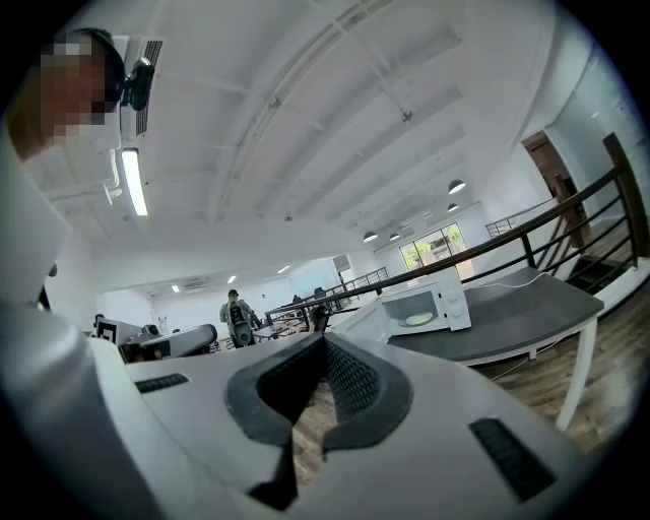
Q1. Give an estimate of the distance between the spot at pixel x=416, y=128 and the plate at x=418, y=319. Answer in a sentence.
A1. A string stretched from the spot at pixel x=416, y=128 to the plate at x=418, y=319 would measure 176.8 inches.

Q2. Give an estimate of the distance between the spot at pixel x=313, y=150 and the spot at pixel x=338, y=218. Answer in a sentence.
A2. A string stretched from the spot at pixel x=313, y=150 to the spot at pixel x=338, y=218 would measure 137.4 inches.

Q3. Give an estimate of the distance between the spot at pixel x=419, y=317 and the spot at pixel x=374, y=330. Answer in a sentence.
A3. A string stretched from the spot at pixel x=419, y=317 to the spot at pixel x=374, y=330 would measure 12.1 inches.

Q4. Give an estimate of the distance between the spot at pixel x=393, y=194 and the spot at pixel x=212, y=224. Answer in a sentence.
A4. A string stretched from the spot at pixel x=393, y=194 to the spot at pixel x=212, y=224 would measure 245.7 inches.

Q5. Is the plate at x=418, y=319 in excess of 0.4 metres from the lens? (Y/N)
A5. Y

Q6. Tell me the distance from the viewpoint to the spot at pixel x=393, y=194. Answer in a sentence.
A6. In camera coordinates, the spot at pixel x=393, y=194 has a depth of 216.7 inches.

